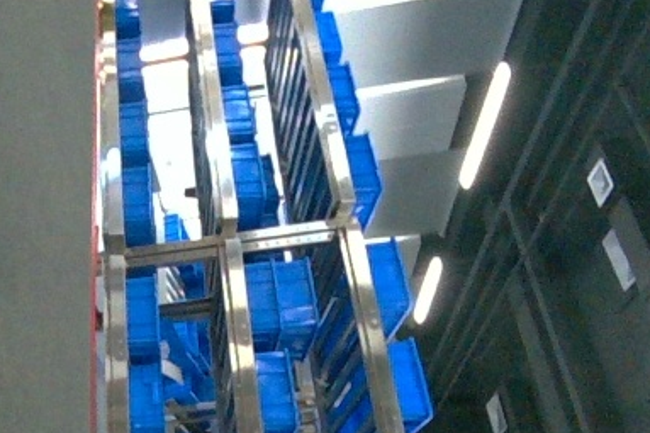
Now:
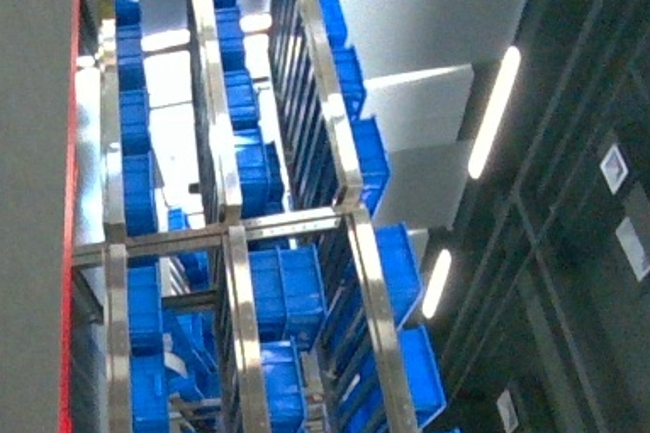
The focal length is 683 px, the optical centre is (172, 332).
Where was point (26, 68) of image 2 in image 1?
[59, 145]
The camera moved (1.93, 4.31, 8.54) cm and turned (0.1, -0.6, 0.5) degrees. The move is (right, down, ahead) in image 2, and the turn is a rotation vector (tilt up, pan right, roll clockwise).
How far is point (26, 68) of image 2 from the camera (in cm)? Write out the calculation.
Same point in image 1: (59, 145)
Lens distortion: small
Without the rotation = (59, 145) rotated by (-0.1, 0.6, -0.5) degrees = (65, 148)
Shift in y = 148 − 68 = 80 px
Pixels from centre = 148 − 332 = -184 px
Depth = (focal length × move down − pixels from centre × move ahead) ÷ shift = (683 × 4.31 − (-184) × 8.54) ÷ 80 = (2943.73 − (-1571.36)) ÷ 80 = 4515.09 ÷ 80 = 56.4 cm
